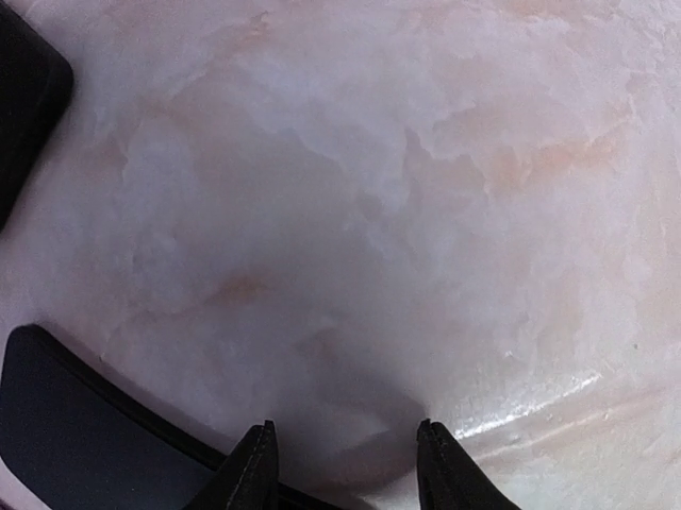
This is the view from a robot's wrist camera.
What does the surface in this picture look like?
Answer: It is a glossy, pale surface with a marble-like pattern of cream, pinkish and greyish patches.
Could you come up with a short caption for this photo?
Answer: A gripper's dark fingertips hover above a mostly bare, marbled surface.
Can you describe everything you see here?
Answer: Two dark gripper fingertips poke up from the bottom edge over a shiny, marbled pale surface. A flat dark object with rounded corners is partly visible at the lower left, and another dark shape is cut off at the upper left. Most of the surface is empty, with a bright streak of reflected light toward the lower right.
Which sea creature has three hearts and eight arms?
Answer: An octopus has three hearts and eight arms.
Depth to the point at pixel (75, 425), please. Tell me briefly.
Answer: About 92 mm.
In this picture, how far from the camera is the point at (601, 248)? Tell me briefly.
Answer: 93 mm.
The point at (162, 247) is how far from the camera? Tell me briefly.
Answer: Approximately 96 mm.
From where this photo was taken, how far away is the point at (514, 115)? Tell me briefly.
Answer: Somewhere near 92 mm.
